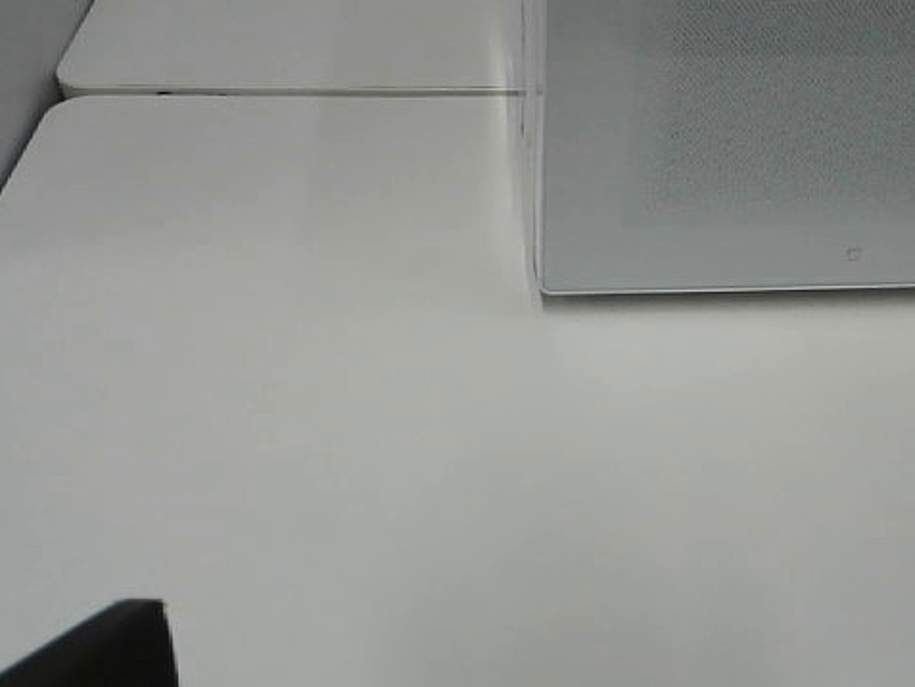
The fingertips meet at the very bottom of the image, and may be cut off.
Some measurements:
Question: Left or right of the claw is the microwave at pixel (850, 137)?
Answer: right

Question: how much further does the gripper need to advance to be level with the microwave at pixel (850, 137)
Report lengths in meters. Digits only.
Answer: 0.372

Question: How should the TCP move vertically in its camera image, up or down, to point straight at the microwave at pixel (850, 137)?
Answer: up

